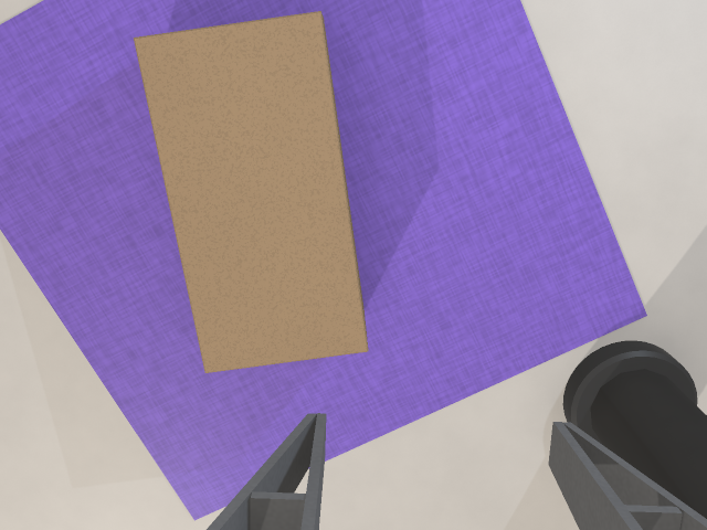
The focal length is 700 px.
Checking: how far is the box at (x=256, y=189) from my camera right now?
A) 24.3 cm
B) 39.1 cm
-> B
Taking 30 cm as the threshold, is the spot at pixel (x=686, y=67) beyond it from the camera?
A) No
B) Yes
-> B
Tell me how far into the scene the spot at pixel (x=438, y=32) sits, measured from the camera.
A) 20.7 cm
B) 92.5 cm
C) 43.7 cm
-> C
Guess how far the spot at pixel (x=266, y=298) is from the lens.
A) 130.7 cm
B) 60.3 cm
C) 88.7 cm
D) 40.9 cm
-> D
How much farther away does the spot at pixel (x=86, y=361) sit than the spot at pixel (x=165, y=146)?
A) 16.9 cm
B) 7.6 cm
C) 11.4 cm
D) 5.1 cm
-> C
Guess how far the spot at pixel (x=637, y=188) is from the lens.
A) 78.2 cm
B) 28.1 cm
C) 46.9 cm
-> C
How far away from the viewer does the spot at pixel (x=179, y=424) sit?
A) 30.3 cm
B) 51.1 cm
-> B
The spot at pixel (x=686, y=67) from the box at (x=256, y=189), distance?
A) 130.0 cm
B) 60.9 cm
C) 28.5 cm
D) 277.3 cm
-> C
